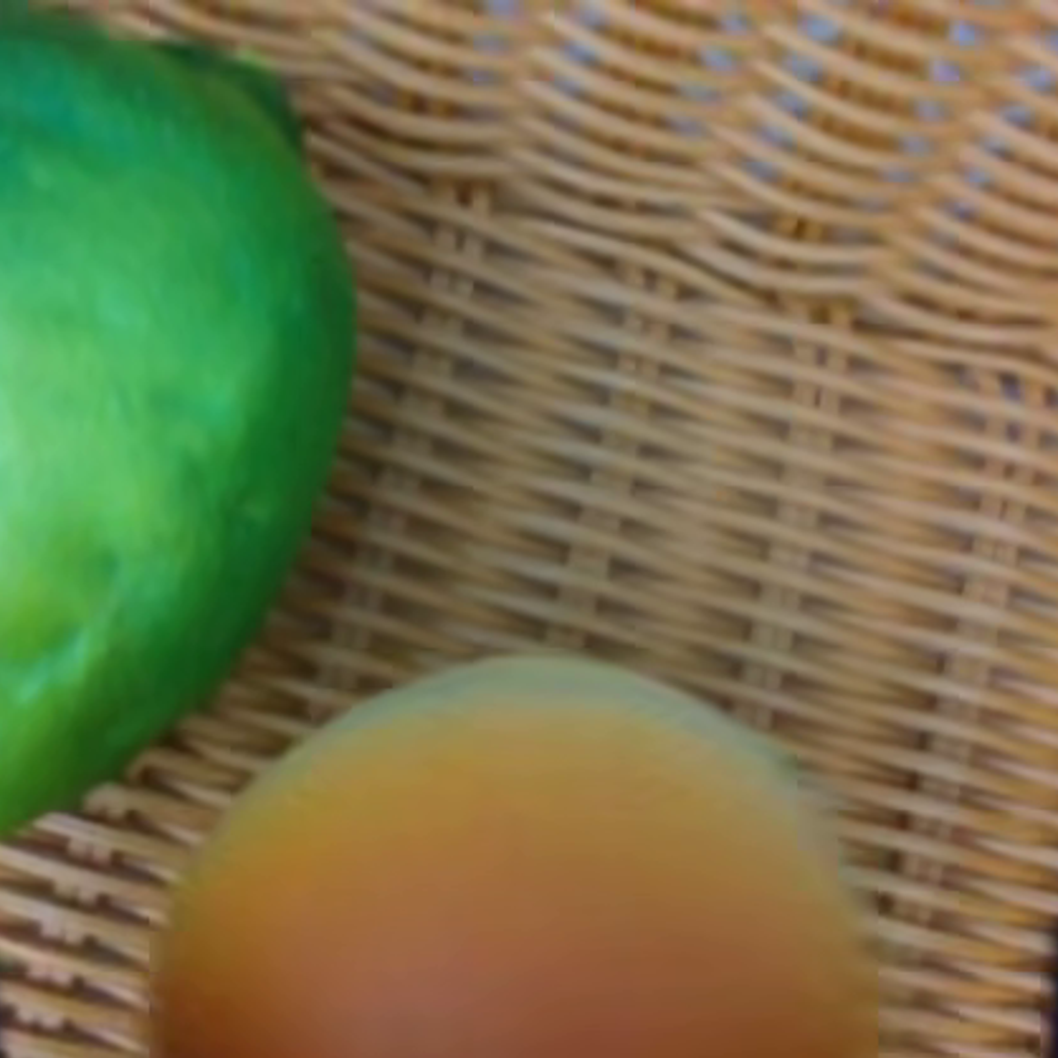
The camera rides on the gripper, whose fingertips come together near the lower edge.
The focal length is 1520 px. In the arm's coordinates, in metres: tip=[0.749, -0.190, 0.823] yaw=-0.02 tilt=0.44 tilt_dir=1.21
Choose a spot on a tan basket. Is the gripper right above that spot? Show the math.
Tan basket: pixel (823, 368)
Going straight down, the gripper lands at: (513, 990)
Error right in the picture: about 0.055 m
Error up in the picture: about 0.066 m
Picture right, in the arm's axes = (cos(yaw), sin(yaw)) = (cos(-0.02), sin(-0.02)) = (1.000, -0.020)
Picture up, in the arm's axes = (-sin(yaw), cos(yaw)) = (0.020, 1.000)
Move = error right * picture right + error up * picture up = 0.055 * (1.000, -0.020) + 0.066 * (0.020, 1.000) = (0.056, 0.065) m
Target = tip + move = (0.749, -0.190) + (0.056, 0.065) = (0.805, -0.125) m
Length of the move = sqrt(0.056^2 + 0.065^2) = 0.086 m
Lined up (within 0.02 m)? 0.086 >= 0.02, so no
